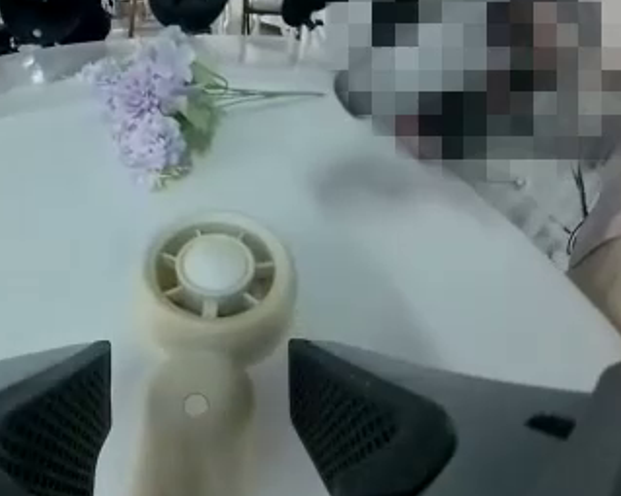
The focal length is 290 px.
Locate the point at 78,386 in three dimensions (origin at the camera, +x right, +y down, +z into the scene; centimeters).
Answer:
(-5.6, 3.9, 5.8)

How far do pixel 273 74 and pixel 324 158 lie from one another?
29.0 cm

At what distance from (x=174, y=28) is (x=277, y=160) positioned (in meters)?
0.150

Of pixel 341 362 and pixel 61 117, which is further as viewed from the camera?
pixel 61 117

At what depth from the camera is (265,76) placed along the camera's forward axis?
45.1 cm

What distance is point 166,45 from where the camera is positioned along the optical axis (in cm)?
18.4

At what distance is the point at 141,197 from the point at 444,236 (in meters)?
0.234

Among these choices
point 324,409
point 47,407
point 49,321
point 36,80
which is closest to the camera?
point 47,407

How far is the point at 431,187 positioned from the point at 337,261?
14.7 cm

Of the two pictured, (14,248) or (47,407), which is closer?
(47,407)

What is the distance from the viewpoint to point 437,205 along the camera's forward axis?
265 mm

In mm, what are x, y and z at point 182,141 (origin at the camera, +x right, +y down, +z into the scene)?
(-89, -78, 188)

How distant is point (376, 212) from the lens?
0.781ft

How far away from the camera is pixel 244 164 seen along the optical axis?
0.247 metres

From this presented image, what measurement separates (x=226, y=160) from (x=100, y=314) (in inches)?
6.72

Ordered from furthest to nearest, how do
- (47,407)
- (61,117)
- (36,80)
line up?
(36,80), (61,117), (47,407)

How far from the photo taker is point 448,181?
299 mm

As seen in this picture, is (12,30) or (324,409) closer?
(324,409)

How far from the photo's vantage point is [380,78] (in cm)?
11.1

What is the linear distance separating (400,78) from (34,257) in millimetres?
220

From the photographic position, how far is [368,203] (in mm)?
245

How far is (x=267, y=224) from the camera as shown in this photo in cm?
20.2

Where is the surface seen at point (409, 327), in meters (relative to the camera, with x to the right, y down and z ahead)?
(0.057, 0.045, 0.174)
